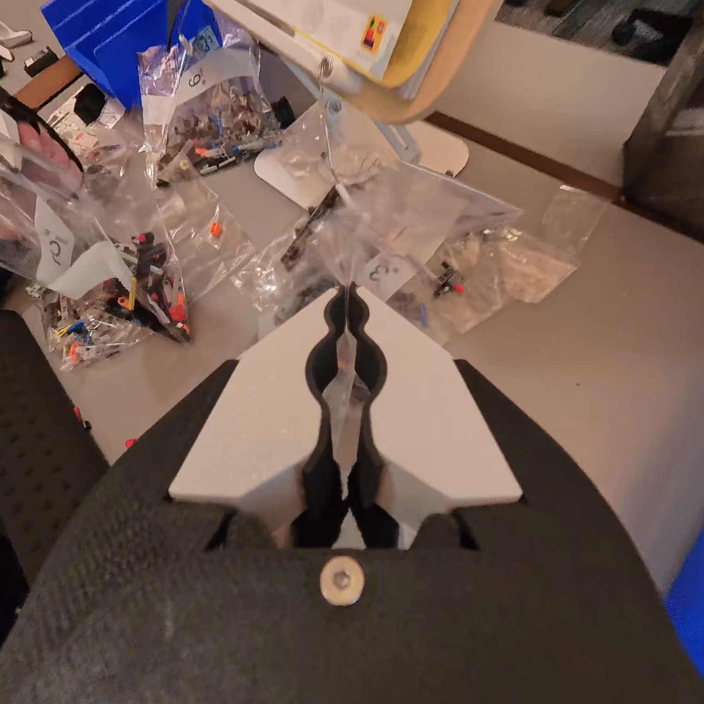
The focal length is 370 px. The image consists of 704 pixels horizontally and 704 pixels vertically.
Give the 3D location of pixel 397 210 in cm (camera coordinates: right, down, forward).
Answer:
(3.0, -9.6, 24.3)

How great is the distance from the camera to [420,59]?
188 mm

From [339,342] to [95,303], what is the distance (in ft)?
0.895

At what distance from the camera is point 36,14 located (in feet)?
2.243

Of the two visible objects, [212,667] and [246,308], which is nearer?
[212,667]

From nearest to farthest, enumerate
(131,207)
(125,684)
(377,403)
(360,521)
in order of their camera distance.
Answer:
(125,684) → (377,403) → (360,521) → (131,207)

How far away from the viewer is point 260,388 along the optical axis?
0.283ft

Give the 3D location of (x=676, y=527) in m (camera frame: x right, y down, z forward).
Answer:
(0.218, 0.116, 0.263)

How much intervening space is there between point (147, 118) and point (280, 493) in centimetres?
59.9

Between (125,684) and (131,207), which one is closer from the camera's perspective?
(125,684)

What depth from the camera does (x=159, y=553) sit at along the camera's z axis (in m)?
0.058

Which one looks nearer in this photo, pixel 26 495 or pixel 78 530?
pixel 78 530

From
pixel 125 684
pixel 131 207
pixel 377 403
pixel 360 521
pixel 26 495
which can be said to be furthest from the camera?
pixel 131 207

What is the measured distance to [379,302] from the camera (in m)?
0.118

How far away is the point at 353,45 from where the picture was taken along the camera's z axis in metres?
0.212

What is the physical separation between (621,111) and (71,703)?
0.535 m

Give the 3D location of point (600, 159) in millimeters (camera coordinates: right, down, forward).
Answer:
(247, -194, 359)

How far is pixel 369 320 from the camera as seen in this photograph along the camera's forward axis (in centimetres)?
11.1

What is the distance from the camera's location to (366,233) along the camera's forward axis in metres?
0.379

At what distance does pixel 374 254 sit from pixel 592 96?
29.5cm

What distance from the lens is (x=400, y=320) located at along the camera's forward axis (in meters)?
0.111

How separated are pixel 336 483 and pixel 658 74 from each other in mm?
528
